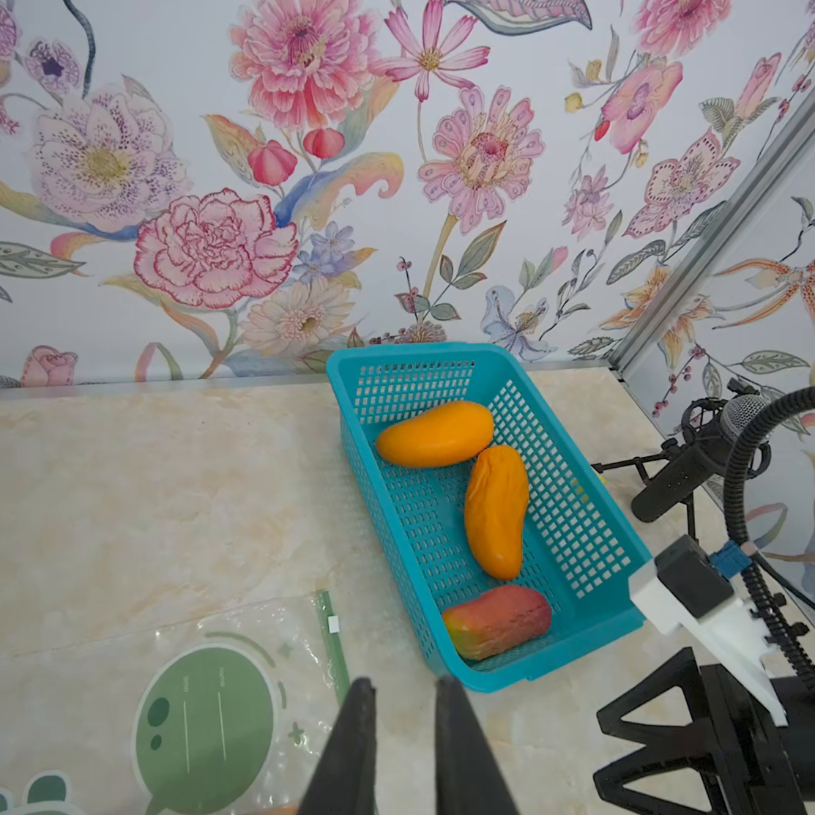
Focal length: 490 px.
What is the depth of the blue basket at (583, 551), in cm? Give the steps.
True size ≈ 35.0 cm
Edges: (437, 344), (560, 666)
Size in pixels = √((560 − 437)² + (666 − 344)²) = 345 px
Depth = focal length × true size ÷ size in pixels = 490 × 35.0 ÷ 345 = 49.7 cm
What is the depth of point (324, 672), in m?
0.431
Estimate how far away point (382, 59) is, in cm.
43.7
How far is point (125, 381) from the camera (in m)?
0.565
